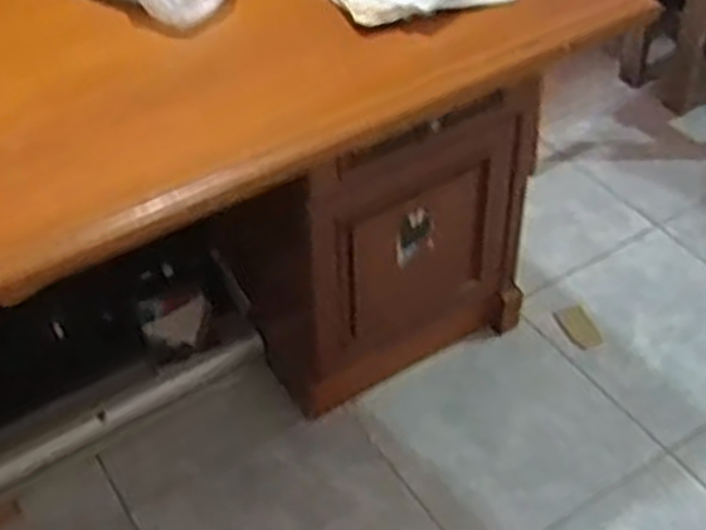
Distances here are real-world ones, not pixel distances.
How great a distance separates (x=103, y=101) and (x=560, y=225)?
1.158 meters

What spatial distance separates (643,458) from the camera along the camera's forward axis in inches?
66.14

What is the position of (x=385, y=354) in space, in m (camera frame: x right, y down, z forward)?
(0.055, 0.149, 1.661)

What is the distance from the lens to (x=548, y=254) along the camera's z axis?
1.985 metres

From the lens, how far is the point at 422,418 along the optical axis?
5.542 ft

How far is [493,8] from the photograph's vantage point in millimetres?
1224

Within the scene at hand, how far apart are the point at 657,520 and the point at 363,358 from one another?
1.762ft

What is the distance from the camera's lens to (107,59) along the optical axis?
1182 millimetres

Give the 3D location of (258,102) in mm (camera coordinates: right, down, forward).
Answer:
(-116, -200, 1182)

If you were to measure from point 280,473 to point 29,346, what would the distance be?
47.0 centimetres

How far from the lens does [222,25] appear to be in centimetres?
123.1

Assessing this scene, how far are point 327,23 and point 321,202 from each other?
27.0cm

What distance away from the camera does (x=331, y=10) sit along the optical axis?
1233mm

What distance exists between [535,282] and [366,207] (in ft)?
2.075

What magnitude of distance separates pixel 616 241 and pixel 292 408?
798 millimetres

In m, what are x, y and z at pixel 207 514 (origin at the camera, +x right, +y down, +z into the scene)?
(-0.242, 0.410, 1.637)

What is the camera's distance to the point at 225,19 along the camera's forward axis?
1244 mm

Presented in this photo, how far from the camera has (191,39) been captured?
120.3 centimetres
